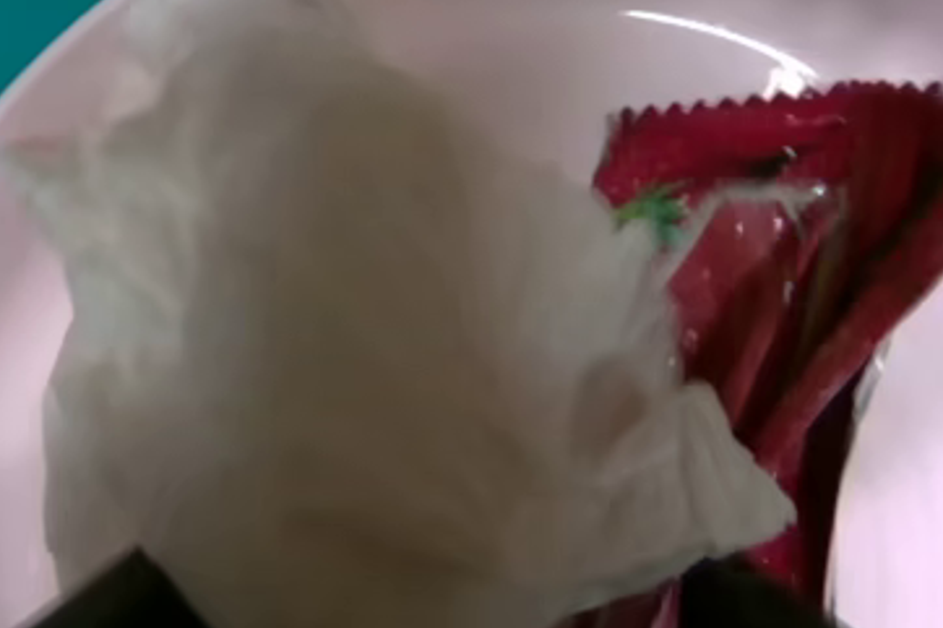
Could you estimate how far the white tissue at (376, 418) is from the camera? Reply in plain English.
Looks like 8.2 centimetres.

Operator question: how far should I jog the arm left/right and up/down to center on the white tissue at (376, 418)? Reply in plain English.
0.6 centimetres to the left and 2.4 centimetres up, roughly.

